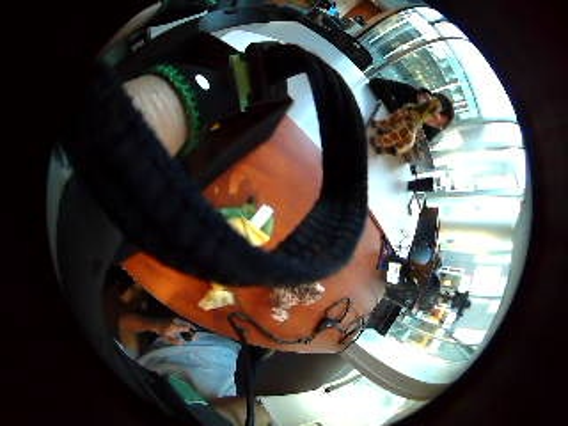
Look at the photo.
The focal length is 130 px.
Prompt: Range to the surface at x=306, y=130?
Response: About 38.1 cm

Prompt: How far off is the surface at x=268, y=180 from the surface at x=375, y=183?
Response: About 43.6 cm

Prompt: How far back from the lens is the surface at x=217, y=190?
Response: About 28.2 cm

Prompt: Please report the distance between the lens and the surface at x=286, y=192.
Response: About 35.2 cm

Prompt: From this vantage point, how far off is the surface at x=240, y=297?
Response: About 29.7 cm

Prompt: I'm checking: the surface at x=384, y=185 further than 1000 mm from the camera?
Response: No

